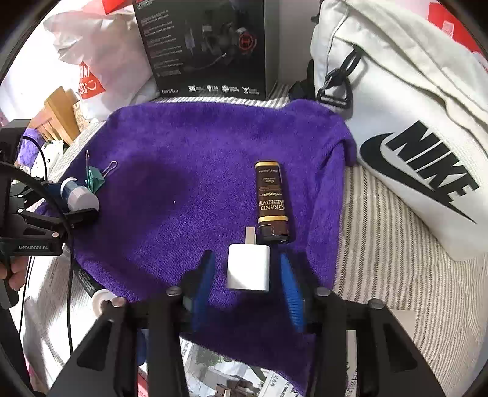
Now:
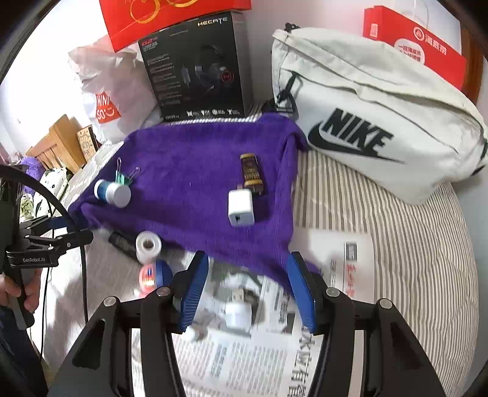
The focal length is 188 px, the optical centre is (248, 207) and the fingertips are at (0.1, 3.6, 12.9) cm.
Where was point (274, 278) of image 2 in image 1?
[284, 376]
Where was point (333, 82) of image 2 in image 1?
[413, 79]
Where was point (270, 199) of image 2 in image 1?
[296, 250]
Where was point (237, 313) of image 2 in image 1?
out of view
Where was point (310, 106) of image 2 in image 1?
[377, 105]
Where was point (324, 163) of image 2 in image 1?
[373, 190]
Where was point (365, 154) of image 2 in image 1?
[435, 198]
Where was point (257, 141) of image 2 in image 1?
[283, 141]
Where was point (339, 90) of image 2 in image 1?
[423, 95]
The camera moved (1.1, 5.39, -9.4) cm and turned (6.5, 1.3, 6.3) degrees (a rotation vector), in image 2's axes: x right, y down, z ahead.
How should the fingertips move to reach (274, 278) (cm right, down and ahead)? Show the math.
In image 1: (284, 376)
Lens distortion: too large to triangulate
Estimated depth: about 16.7 cm
Right of the camera: about 2.4 cm
Down from the camera: about 6.6 cm
From the fingertips = (right, down, depth) - fingertips = (2.4, 6.6, 16.7) - (0.1, 3.6, 12.9) = (2.3, 3.0, 3.8) cm
Is that point where the fingertips would close? no
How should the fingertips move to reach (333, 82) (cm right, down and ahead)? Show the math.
In image 1: (413, 79)
Lens distortion: too large to triangulate
Estimated depth: about 18.8 cm
Right of the camera: about 11.2 cm
Down from the camera: about -16.4 cm
From the fingertips = (right, down, depth) - fingertips = (11.2, -16.4, 18.8) - (0.1, 3.6, 12.9) = (11.1, -20.0, 5.9) cm
Is that point where the fingertips would close? no
